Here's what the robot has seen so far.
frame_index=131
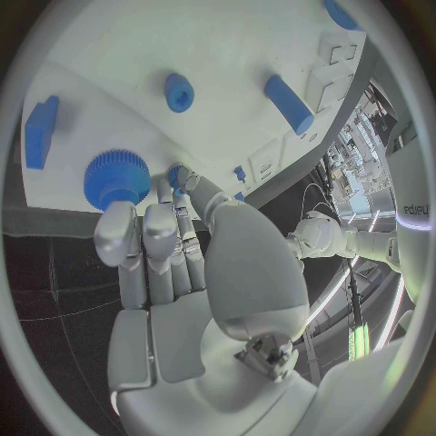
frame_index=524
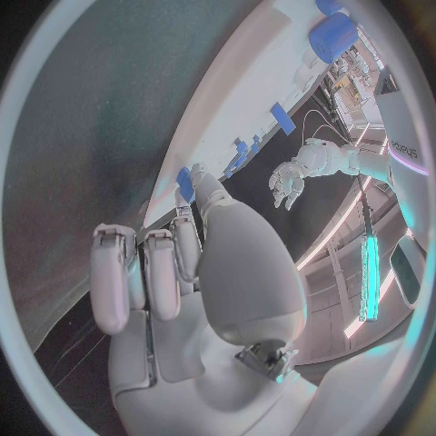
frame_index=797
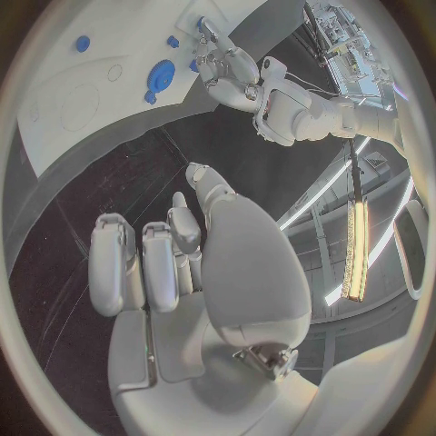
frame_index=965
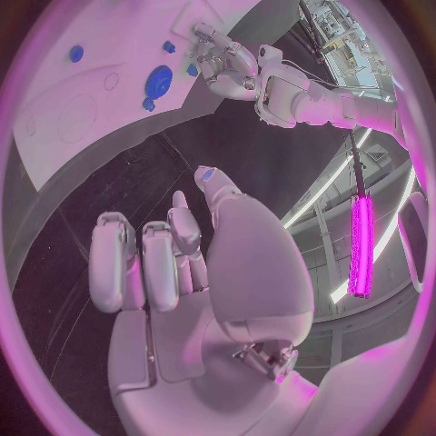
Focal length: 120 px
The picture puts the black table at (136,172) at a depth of 0.68 m.
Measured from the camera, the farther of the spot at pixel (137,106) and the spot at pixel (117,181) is the spot at pixel (117,181).
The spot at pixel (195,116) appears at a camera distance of 0.48 m.
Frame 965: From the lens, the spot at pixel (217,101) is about 0.55 m away.
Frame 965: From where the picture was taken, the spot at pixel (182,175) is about 0.90 m away.
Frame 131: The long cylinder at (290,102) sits 0.06 m from the camera.
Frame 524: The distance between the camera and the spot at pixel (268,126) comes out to 0.25 m.
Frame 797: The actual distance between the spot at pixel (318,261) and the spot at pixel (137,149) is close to 3.35 m.
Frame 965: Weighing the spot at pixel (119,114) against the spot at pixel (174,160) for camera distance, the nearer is the spot at pixel (119,114).
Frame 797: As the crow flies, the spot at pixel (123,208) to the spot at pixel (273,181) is 1.23 m.
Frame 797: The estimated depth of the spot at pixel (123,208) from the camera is 0.65 m.
